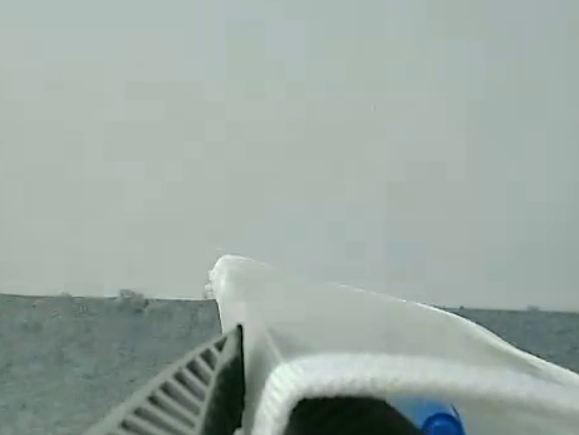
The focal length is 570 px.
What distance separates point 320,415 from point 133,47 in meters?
0.510

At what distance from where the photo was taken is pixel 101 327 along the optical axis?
0.610 m

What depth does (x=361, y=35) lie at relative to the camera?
513 mm

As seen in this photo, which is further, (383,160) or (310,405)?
(383,160)

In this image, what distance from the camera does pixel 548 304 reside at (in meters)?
0.617

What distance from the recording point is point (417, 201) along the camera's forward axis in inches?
22.86

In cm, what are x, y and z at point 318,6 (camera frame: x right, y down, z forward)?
(2.6, -18.4, 50.8)

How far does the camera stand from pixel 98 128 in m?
0.588

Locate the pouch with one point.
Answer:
(406, 331)

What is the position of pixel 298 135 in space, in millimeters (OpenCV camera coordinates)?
(9, -81, 563)

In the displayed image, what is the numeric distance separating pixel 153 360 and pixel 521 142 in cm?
41.6

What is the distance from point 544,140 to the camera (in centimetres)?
54.8

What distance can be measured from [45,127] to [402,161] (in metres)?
0.364

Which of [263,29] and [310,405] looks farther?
[263,29]

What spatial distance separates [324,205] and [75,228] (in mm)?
290

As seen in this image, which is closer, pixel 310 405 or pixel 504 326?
pixel 310 405

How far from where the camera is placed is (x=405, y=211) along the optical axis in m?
0.587

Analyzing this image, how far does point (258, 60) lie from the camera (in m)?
0.534
